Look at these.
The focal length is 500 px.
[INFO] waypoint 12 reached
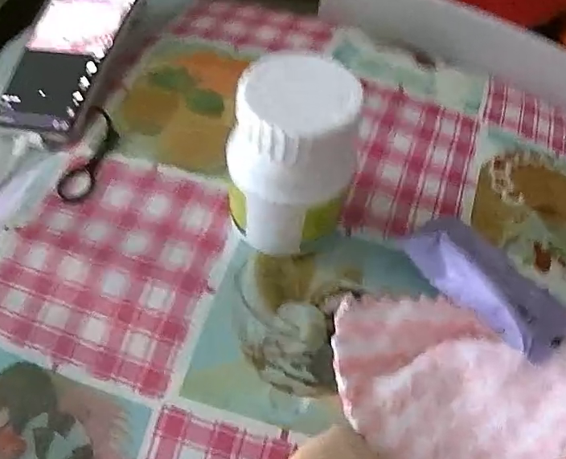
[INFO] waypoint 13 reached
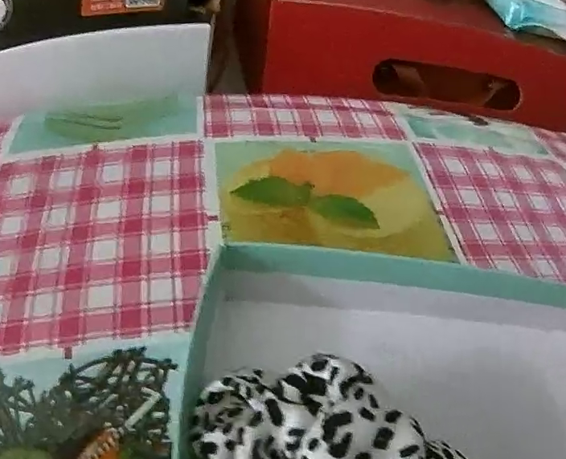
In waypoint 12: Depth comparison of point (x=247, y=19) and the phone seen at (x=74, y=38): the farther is point (x=247, y=19).
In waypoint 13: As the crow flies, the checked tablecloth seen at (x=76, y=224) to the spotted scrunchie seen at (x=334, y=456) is 172 mm.
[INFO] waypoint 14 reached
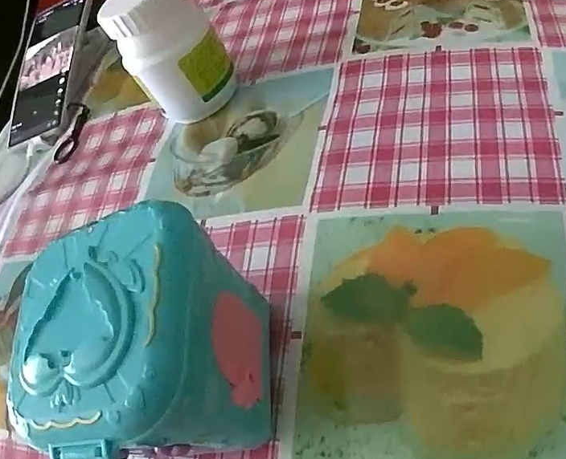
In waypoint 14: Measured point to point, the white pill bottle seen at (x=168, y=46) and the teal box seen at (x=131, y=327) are 199 mm apart.
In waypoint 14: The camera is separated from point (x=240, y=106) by 325 mm.
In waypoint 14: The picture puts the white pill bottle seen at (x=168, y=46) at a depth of 279 mm.
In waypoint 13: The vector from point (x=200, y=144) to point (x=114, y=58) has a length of 117 mm.
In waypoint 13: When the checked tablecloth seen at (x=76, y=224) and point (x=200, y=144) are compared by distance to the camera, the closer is the checked tablecloth seen at (x=76, y=224).
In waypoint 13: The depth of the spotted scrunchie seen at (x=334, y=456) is 108 mm.
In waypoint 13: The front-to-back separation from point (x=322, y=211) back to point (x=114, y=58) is 75 mm.
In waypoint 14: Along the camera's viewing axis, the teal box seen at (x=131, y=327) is 138 mm out.
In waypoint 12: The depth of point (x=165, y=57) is 348 mm.
